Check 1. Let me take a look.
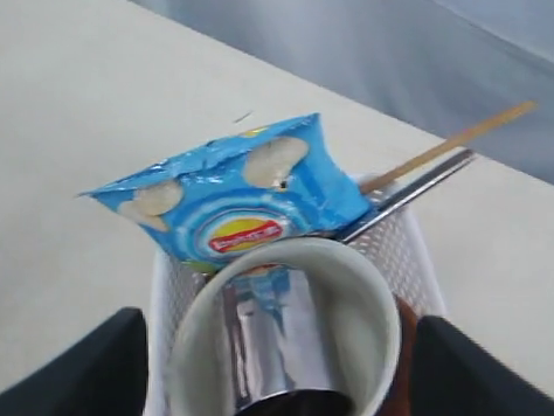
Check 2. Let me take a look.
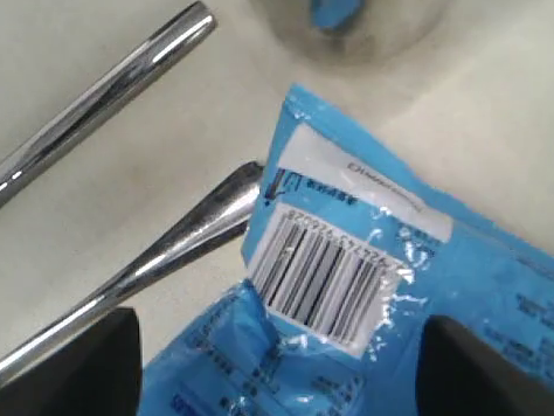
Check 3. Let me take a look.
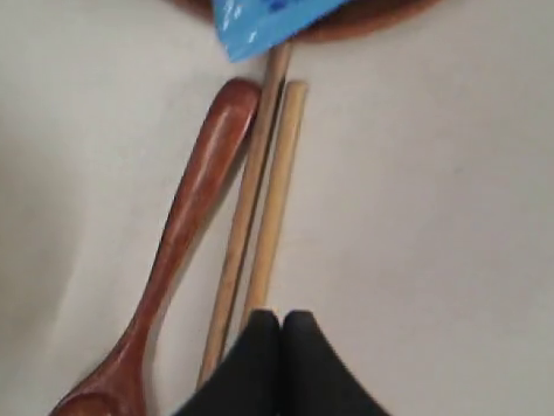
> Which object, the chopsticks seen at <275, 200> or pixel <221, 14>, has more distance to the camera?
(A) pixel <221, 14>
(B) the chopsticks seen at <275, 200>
B
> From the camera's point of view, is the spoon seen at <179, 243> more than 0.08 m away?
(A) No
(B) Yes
B
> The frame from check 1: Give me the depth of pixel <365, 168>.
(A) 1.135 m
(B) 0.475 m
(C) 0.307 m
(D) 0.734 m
B
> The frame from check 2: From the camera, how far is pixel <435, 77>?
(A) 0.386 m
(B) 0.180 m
B
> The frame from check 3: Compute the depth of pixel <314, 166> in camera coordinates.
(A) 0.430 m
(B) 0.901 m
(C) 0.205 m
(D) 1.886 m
C
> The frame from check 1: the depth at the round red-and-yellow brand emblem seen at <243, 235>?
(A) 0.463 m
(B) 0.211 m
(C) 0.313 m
C
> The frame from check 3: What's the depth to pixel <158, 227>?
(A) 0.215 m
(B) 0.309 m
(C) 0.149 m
A
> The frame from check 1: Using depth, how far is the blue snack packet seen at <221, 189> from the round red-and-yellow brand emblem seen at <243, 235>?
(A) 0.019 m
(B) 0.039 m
B
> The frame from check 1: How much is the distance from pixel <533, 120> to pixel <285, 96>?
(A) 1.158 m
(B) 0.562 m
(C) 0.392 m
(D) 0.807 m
C
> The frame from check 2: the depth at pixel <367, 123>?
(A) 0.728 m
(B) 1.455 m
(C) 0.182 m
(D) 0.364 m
C
